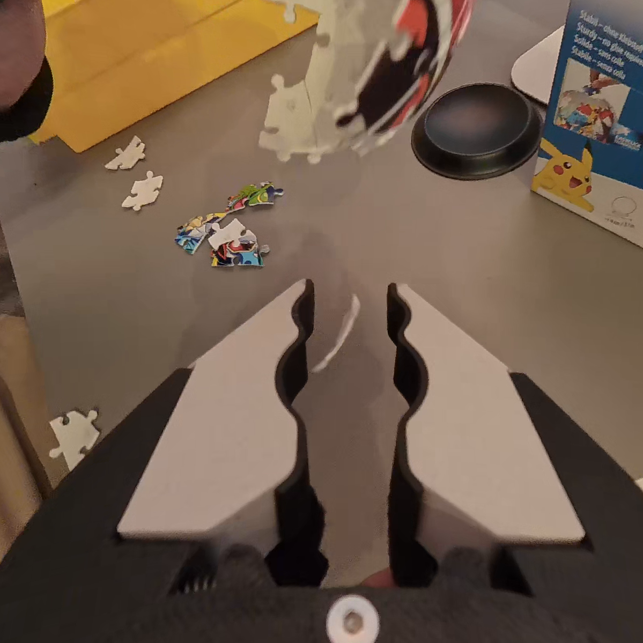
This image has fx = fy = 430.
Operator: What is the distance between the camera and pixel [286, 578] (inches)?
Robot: 8.3 inches
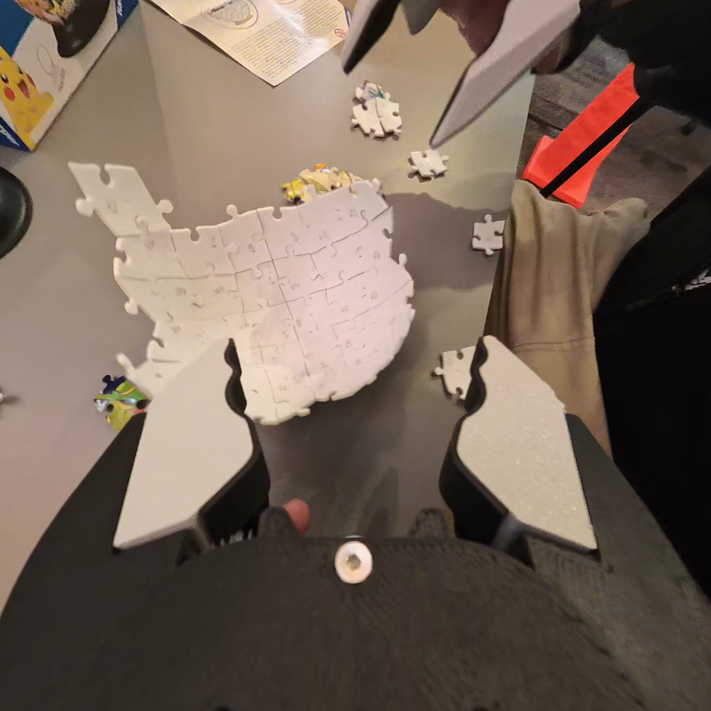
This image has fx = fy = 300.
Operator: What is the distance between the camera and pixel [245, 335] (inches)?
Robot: 6.8 inches
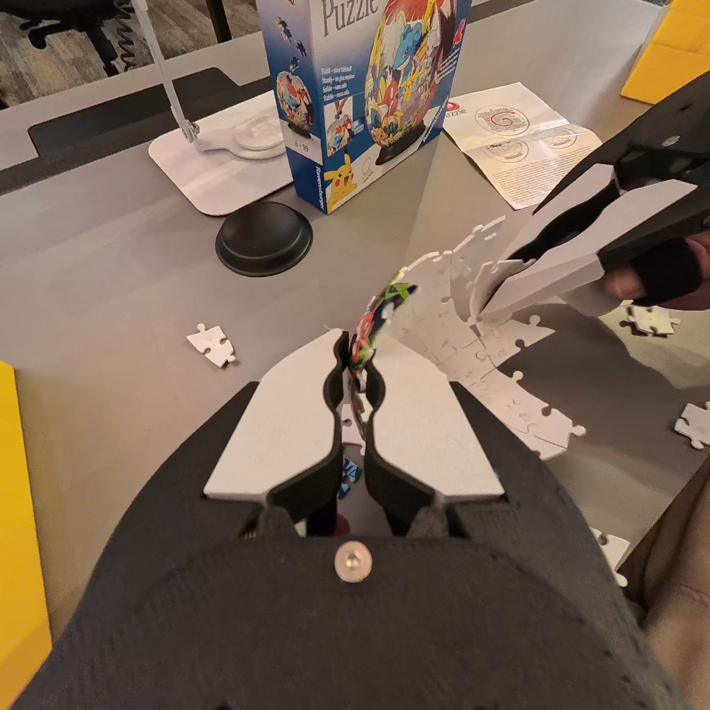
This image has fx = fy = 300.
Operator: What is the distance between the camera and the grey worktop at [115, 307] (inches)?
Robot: 10.0 inches
